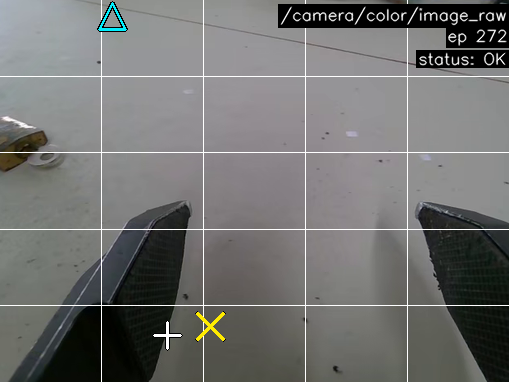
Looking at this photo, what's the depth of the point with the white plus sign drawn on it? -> 8.5 cm
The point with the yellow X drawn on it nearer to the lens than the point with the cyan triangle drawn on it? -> Yes
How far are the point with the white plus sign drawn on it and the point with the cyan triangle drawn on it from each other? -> 26.1 cm
